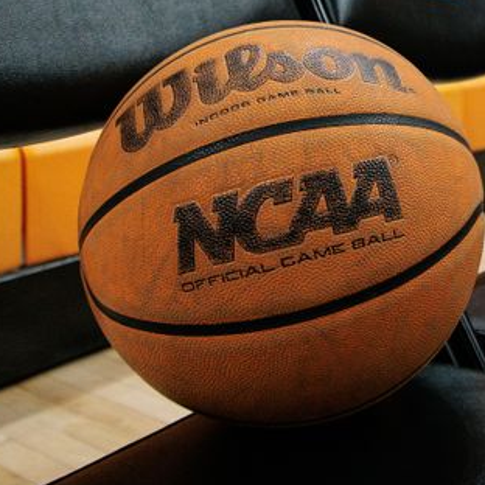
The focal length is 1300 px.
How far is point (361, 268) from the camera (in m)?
0.76
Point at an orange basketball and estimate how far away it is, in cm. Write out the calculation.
Location: (280, 224)
Edge pixels: (122, 355), (436, 94)
Size in the image = sqrt((436 - 122)**2 + (355 - 94)**2) = 408 px
Actual size ~ 24.4 cm
Distance = focal length * actual size / size in the image = 1300 * 24.4 / 408 = 77.7 cm
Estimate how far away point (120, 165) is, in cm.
79.8
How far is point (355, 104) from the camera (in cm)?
79.8
